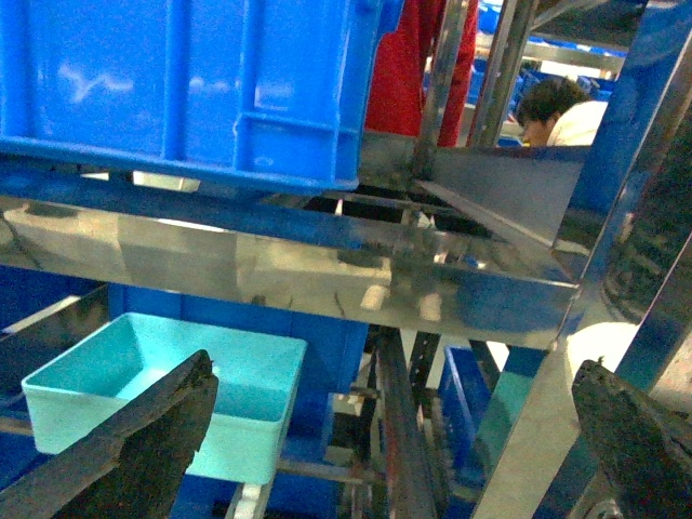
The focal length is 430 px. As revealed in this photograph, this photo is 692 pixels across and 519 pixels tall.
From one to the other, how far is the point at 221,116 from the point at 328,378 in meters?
0.648

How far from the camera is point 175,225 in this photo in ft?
0.569

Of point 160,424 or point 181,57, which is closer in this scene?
point 160,424

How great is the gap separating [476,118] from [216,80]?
2.706ft

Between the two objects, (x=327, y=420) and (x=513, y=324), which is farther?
(x=327, y=420)

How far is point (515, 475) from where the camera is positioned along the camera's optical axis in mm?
240

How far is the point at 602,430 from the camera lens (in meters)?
0.089

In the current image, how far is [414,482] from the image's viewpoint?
556 mm

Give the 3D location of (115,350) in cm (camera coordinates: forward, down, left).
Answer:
(70.3, 13.5, 38.6)

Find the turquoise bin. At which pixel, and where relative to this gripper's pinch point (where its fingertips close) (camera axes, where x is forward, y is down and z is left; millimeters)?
(142,373), offset (639, 158, 369)

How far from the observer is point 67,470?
0.211 ft

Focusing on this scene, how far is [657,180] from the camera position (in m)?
0.168

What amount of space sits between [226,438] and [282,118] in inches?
18.20

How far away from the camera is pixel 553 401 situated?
0.220 m

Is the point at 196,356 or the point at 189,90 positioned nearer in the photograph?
the point at 196,356

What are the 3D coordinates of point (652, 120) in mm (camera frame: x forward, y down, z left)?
(163, -55, -112)

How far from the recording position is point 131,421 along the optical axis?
7.4 centimetres

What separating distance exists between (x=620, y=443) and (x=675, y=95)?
13.9 cm
